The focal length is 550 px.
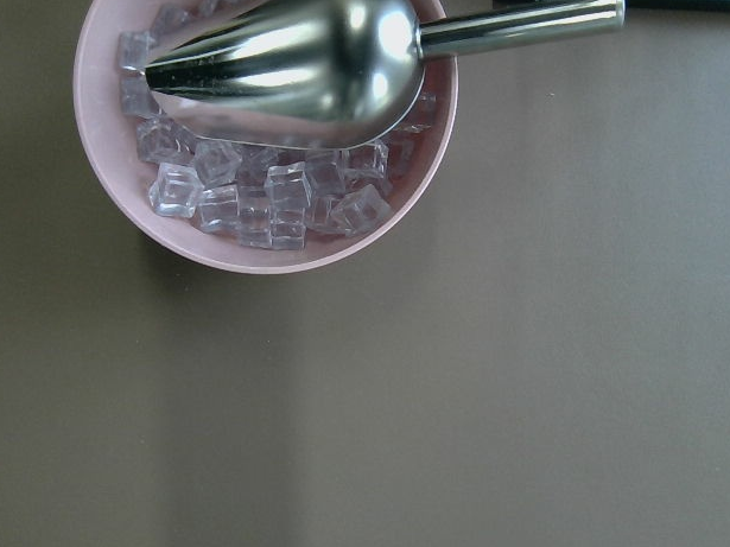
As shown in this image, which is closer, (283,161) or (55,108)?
(283,161)

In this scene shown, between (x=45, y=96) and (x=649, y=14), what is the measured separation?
1.392 ft

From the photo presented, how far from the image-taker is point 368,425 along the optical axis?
0.377 meters

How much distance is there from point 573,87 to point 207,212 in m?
0.263

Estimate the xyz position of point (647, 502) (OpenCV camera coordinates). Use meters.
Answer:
(0.195, 0.158, 0.378)

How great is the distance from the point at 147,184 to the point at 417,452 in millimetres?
245

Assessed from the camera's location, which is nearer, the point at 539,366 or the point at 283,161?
the point at 283,161

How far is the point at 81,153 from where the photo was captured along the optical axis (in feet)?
1.241

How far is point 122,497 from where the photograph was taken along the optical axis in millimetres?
375

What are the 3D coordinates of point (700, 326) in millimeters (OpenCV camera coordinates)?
(233, 37, 380)

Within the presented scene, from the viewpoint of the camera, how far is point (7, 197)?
377mm

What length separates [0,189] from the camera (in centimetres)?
37.7

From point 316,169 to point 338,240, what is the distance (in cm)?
4.3

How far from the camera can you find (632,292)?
1.246 ft

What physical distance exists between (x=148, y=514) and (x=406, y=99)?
31.9 cm

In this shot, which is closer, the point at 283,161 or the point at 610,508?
the point at 283,161

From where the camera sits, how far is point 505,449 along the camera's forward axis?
14.86 inches

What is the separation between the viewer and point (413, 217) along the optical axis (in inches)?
14.93

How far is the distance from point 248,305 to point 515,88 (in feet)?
0.782

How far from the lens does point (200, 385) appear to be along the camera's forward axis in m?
0.377

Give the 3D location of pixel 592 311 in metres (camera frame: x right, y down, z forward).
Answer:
(0.157, 0.026, 0.379)
